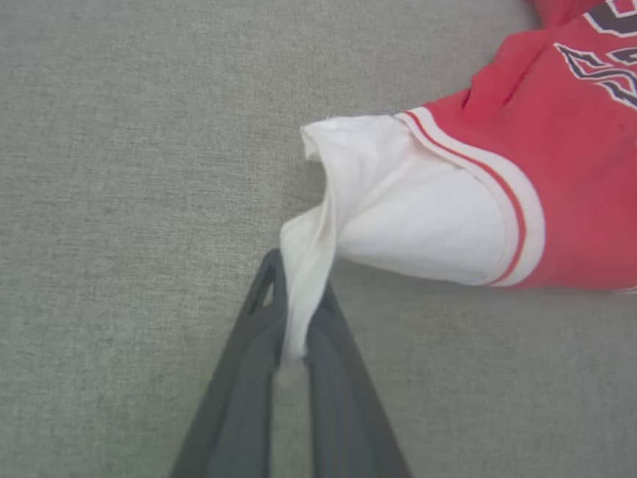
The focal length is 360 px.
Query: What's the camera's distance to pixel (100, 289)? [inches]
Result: ~6.0 inches
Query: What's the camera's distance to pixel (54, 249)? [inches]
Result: ~6.0 inches
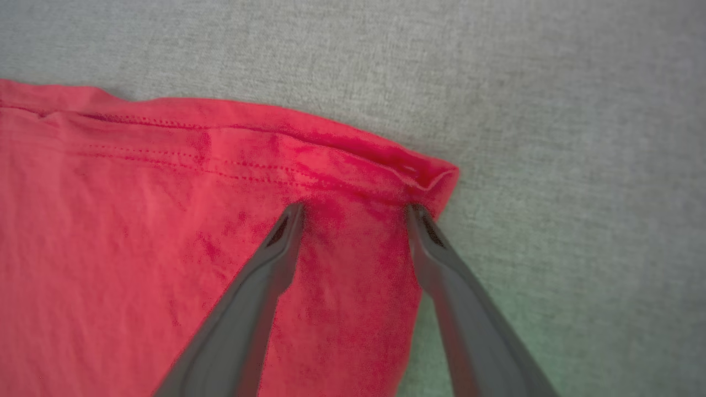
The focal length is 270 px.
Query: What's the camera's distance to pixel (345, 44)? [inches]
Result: ~5.1 inches
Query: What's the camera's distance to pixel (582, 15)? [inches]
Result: ~4.1 inches
